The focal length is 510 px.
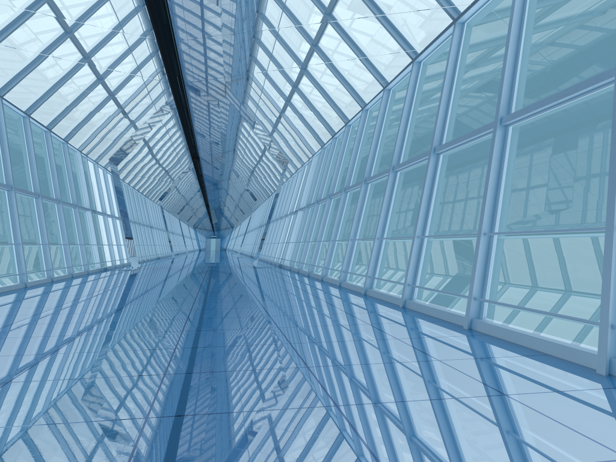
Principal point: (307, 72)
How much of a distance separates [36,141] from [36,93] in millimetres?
23047

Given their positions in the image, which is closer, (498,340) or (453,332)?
(498,340)

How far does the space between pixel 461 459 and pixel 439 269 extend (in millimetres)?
28109

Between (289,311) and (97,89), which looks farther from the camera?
(97,89)

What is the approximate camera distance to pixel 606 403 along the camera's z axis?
9.18ft

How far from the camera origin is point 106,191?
67.2 feet

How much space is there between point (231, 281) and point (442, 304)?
63.0 feet

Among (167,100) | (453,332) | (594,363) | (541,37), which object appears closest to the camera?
(594,363)

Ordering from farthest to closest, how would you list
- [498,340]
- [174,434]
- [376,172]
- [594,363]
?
[376,172], [498,340], [594,363], [174,434]

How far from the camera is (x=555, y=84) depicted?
4243 centimetres

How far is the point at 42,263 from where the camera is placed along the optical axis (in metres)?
26.5

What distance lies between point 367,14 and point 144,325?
197 inches

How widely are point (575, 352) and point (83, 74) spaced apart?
28.3 ft

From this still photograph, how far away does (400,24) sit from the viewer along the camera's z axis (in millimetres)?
8358

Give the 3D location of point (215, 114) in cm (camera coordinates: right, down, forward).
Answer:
(-211, 96, 1154)

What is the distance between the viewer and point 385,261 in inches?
970

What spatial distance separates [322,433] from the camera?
7.88ft

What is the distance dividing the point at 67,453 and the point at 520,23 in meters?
6.22

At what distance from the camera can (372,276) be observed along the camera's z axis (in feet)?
29.9

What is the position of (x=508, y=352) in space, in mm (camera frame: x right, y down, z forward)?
(1628, 2271, 4132)

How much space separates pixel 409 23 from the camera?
840 cm

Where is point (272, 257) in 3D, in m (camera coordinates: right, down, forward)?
(-1.46, 7.55, 20.73)
